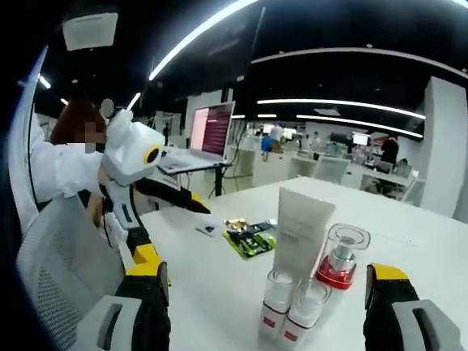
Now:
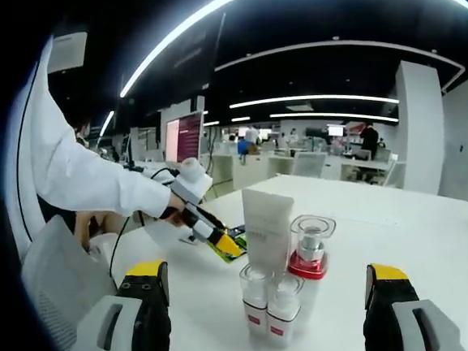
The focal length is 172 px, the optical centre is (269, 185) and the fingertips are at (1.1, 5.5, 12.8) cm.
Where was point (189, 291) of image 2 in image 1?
[200, 284]
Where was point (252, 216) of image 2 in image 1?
[287, 217]
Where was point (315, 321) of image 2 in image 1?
[329, 329]
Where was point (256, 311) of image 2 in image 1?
[275, 314]
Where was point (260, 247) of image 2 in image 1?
[290, 250]
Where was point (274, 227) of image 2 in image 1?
[308, 232]
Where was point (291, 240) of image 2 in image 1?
[325, 247]
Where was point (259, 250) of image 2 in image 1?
[288, 253]
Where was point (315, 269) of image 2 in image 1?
[342, 279]
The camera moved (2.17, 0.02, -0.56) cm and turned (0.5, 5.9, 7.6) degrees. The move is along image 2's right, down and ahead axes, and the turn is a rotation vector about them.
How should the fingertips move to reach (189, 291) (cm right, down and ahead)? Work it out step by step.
In image 1: (200, 284)
Lens distortion: too large to triangulate
Depth by eye ≈ 23.3 cm
Right of the camera ≈ -13.8 cm
Down from the camera ≈ 18.4 cm
From the fingertips = (right, down, depth) − fingertips = (-13.8, 18.4, 23.3) − (1.1, 5.5, 12.8) = (-14.9, 12.9, 10.5) cm
Between the fingers? no
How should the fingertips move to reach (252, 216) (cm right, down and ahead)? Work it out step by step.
In image 1: (287, 217)
Lens distortion: small
Without the rotation = (287, 217) rotated by (-0.5, -5.9, -7.6) degrees = (273, 217)
Parallax in x = 273 − 252 = 21 px
Pixels from centre = 273 − 269 = 4 px
Depth = (focal length × move right − pixels from centre × move ahead) / parallax = (172 × 2.17 − 4 × (-0.56)) / 21 = (373.24 − (-2.24)) / 21 = 375.48 / 21 = 17.9 cm
Right of the camera = (x − centre x) × depth / focal length = (252 − 269) × 17.9 / 172 = -1.8 cm
Down from the camera = (y − centre y) × depth / focal length = (216 − 185) × 17.9 / 172 = 3.2 cm
From the fingertips = (right, down, depth) − fingertips = (-1.8, 3.2, 17.9) − (1.1, 5.5, 12.8) = (-2.9, -2.3, 5.1) cm
Between the fingers? no
